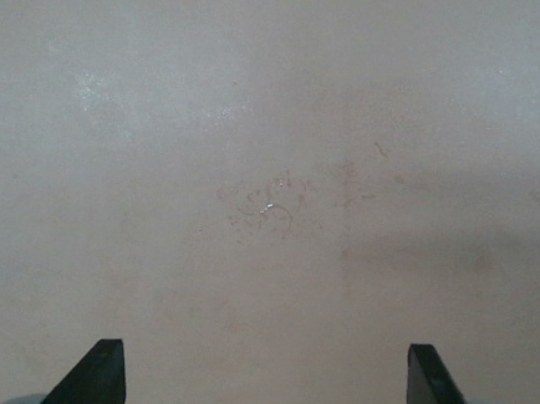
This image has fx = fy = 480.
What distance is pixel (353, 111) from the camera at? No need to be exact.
I'd say 59 centimetres.
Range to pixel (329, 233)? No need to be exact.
It's roughly 62 centimetres from the lens.
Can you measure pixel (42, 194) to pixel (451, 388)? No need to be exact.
Straight line: 62 centimetres.
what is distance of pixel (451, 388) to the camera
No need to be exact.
It's about 12 centimetres away.
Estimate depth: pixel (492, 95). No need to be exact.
Depth: 58 centimetres.
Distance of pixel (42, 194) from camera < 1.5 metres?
Yes.
